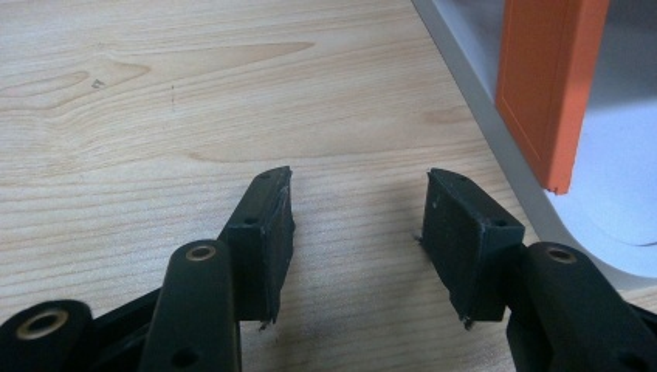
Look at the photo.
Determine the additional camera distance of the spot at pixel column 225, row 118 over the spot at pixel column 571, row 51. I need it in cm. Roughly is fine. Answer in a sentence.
The gap is 5 cm.
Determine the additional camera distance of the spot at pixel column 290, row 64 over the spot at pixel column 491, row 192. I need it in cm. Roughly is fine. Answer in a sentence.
The gap is 3 cm.
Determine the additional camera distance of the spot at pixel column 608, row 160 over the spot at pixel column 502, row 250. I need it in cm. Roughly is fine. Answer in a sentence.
The gap is 5 cm.
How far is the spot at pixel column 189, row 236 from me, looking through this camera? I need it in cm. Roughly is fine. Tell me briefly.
11 cm from the camera.
